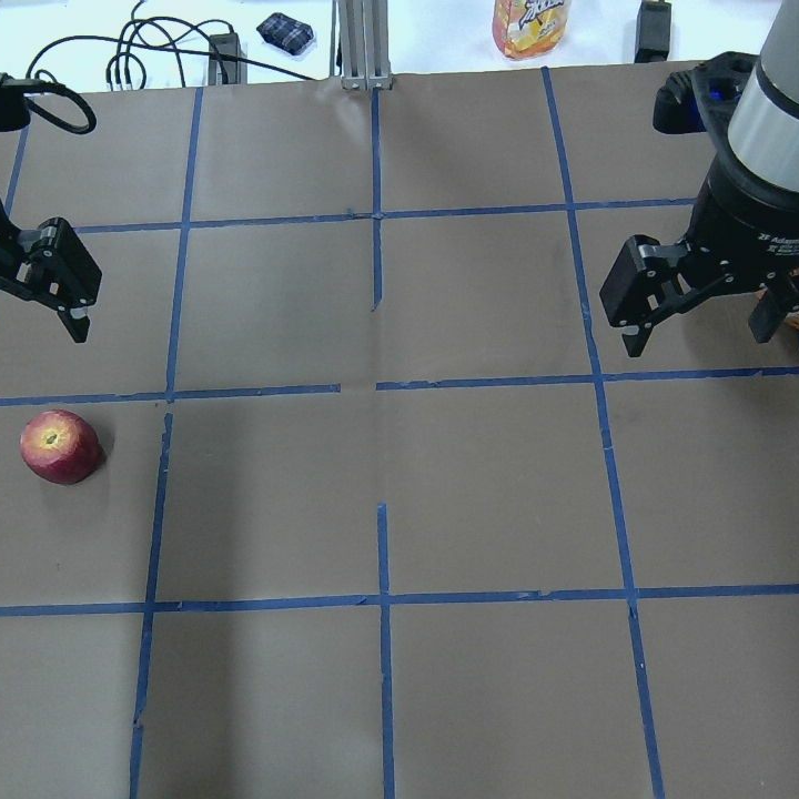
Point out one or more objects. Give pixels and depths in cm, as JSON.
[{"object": "aluminium frame post", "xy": [362, 24], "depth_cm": 97.5}, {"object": "dark blue checked pouch", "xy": [290, 34], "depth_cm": 120.8}, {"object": "black power adapter", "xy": [651, 27], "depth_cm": 115.8}, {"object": "orange juice bottle", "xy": [519, 27], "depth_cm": 114.0}]
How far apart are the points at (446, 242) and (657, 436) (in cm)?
33.9
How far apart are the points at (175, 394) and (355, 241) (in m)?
0.292
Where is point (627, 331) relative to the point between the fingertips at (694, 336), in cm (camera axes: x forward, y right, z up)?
-2.6, -5.6, 0.2
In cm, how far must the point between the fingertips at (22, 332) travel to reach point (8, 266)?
9.0
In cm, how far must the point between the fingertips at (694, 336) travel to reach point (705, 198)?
14.2
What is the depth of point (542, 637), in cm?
76.6
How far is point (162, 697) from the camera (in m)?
0.760
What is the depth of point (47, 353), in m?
0.930
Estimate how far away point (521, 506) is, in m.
0.820
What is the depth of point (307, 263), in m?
0.958
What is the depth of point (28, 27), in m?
1.283
